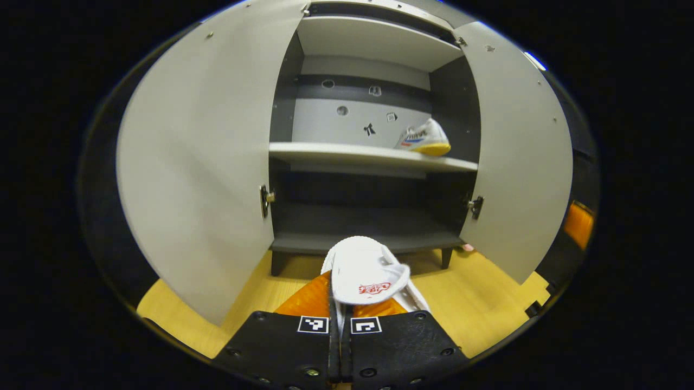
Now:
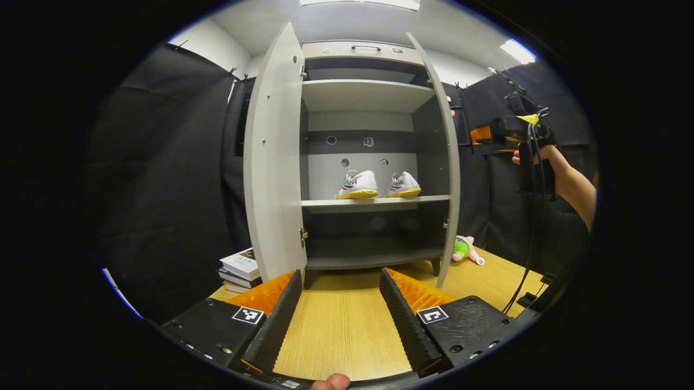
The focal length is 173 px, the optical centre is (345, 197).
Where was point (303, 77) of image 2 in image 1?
[304, 14]
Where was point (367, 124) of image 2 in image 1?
[376, 73]
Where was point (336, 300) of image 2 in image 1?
hidden
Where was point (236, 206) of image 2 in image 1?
hidden
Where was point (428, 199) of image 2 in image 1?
[454, 163]
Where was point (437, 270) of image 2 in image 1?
[446, 263]
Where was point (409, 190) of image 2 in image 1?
[435, 145]
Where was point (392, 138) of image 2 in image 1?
[404, 93]
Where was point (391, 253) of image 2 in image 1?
[392, 235]
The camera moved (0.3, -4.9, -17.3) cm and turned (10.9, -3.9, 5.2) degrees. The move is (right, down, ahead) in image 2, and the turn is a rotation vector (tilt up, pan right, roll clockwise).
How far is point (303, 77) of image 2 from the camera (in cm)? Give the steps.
Same point in image 1: (304, 14)
Lens distortion: too large to triangulate
Depth by eye ≈ 46.1 cm
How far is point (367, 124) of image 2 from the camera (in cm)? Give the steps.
Same point in image 1: (376, 73)
Lens distortion: too large to triangulate
Depth by eye ≈ 73.1 cm
